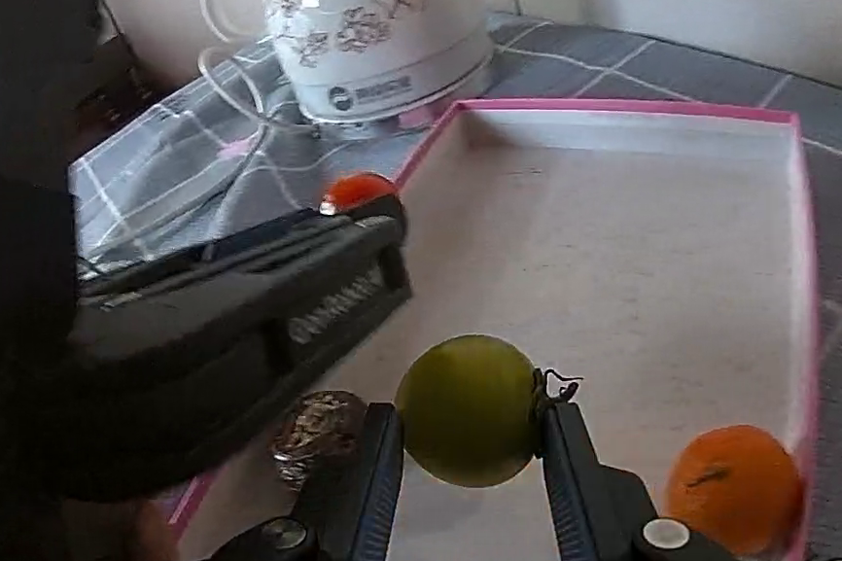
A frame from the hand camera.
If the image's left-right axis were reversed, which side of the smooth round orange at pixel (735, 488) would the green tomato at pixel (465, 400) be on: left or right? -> Right
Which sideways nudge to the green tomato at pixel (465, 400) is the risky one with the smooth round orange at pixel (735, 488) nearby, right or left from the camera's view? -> Right
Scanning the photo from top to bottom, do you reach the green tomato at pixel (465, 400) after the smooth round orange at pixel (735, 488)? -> No
